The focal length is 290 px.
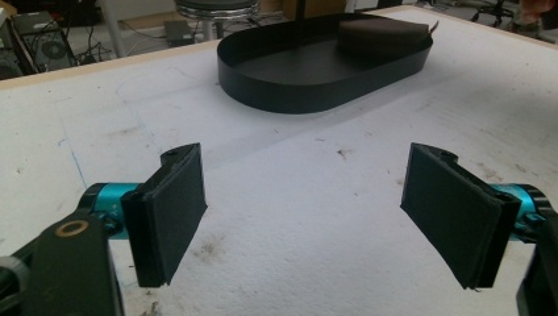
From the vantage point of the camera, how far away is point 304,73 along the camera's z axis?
1.103 feet

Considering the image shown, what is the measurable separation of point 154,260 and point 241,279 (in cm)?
9.1

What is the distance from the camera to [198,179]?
0.306 ft

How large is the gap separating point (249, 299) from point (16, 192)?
0.168 m

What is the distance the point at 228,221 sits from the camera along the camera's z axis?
0.579 ft

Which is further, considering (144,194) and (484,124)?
(484,124)

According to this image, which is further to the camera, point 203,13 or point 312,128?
point 203,13

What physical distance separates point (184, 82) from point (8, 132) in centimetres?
15.2

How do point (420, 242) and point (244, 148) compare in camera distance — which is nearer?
point (420, 242)

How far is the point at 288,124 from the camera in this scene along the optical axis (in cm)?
25.8

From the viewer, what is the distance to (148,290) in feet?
0.471

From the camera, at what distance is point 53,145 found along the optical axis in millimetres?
219

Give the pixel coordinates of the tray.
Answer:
(296,84)

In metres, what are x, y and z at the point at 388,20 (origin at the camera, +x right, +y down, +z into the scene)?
(0.156, -0.197, 0.405)

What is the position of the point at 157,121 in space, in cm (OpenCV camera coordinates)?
(-10.7, -3.2, 25.0)

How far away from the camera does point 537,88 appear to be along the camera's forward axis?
1.133ft

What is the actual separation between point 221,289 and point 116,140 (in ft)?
0.506

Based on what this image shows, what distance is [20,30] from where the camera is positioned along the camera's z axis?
1178 mm
